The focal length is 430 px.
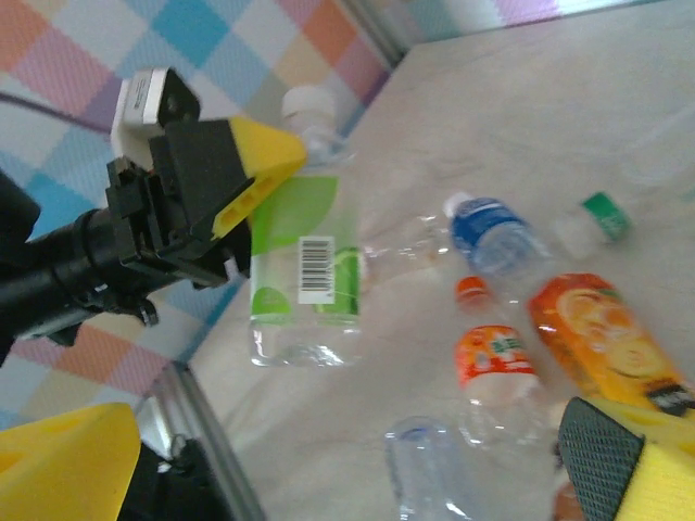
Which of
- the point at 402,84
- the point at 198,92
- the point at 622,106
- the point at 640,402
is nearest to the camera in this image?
the point at 640,402

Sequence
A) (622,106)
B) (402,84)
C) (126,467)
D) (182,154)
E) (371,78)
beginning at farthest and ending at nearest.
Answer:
1. (371,78)
2. (402,84)
3. (622,106)
4. (182,154)
5. (126,467)

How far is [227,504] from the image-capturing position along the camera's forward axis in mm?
489

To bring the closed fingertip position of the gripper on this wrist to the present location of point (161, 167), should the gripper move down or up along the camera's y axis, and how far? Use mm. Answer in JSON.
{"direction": "up", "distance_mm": 81}

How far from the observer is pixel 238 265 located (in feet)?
0.890

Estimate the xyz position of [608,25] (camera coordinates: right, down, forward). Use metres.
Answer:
(0.311, -0.276, 0.493)

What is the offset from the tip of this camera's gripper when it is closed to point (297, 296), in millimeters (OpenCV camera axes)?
(-23, -18, 114)

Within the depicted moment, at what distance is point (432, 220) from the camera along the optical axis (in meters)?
0.515

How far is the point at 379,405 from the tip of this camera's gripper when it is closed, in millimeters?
359

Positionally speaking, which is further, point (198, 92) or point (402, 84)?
point (402, 84)

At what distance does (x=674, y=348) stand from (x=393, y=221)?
0.336 m

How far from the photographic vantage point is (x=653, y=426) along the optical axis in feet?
0.245

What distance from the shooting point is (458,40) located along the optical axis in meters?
0.691

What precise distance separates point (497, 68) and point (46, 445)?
2.141 feet

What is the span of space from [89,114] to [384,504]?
0.629 metres

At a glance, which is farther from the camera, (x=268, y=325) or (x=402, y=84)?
(x=402, y=84)

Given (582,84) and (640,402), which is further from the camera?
(582,84)

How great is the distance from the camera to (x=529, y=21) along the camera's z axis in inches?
23.38

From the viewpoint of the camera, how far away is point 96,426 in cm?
7.9

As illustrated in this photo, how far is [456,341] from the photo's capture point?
1.352ft

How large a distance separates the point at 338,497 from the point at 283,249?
307 millimetres

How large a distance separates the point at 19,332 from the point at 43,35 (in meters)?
0.503

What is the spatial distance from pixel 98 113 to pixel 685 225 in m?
0.707

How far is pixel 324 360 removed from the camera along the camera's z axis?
0.217 meters

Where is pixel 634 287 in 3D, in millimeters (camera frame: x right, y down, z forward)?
(230, 20, 333)

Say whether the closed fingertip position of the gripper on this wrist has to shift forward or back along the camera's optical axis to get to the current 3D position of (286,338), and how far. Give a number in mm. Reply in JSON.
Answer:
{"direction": "forward", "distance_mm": 117}

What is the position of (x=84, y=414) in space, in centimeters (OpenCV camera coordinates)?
(-5.0, 3.0, 8.3)
